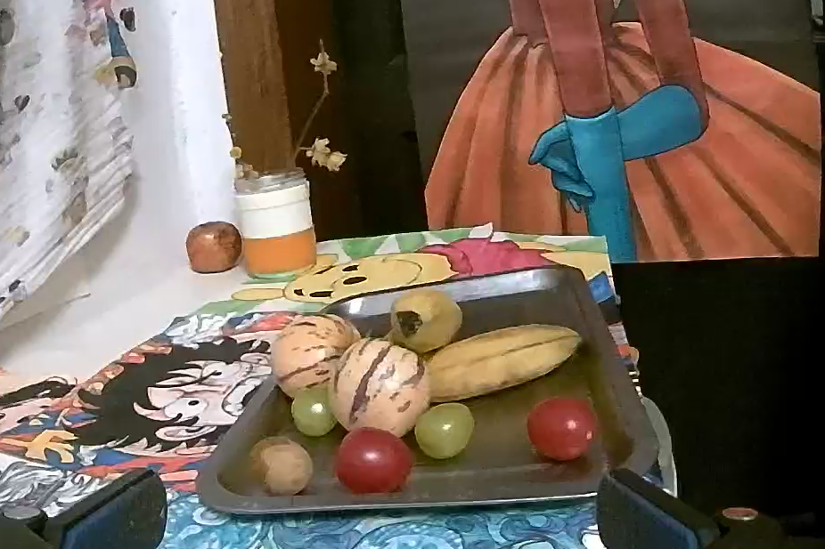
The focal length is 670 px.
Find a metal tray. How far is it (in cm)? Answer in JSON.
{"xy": [610, 378], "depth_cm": 32.2}
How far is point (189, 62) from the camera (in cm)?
77.7
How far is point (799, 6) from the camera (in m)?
0.73
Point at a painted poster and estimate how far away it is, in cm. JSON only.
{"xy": [606, 58], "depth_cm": 83.8}
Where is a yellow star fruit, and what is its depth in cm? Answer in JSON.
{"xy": [503, 362], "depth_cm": 34.5}
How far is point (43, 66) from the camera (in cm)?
54.0
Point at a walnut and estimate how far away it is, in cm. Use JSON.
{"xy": [282, 464], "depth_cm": 28.4}
